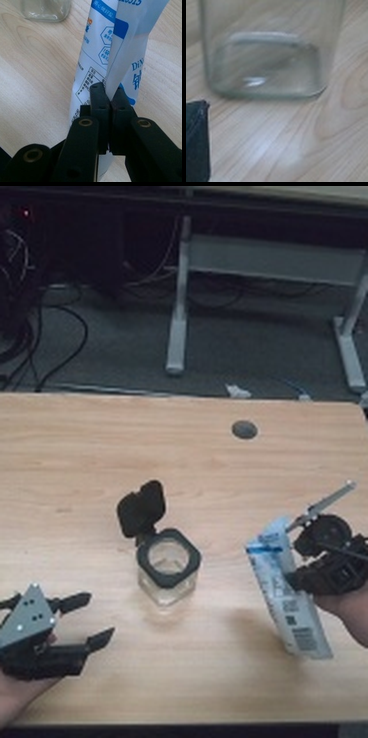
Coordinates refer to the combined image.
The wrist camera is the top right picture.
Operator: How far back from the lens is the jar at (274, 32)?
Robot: approximately 17.9 cm
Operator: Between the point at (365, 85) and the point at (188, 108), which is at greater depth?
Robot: the point at (365, 85)
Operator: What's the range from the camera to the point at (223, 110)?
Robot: approximately 19.9 cm
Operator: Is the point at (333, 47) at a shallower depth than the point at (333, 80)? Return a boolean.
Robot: true
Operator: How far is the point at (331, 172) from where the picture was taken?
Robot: approximately 17.1 cm
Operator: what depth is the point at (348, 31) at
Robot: approximately 27.4 cm
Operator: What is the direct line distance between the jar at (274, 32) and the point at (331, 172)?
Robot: approximately 7.2 cm
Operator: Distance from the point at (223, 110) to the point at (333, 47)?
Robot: approximately 6.7 cm
